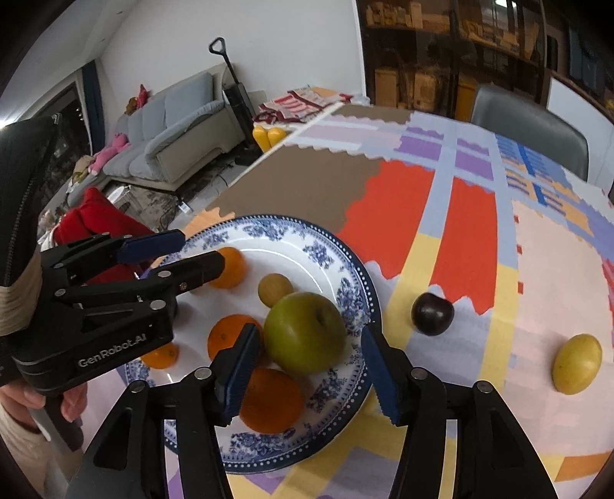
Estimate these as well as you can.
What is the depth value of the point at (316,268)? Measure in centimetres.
18.6cm

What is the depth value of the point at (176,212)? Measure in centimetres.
157.9cm

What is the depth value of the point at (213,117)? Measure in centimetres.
144.6cm

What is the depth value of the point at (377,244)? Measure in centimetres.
20.2cm

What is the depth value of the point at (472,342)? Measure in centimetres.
13.6cm

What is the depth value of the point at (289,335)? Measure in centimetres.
11.5cm

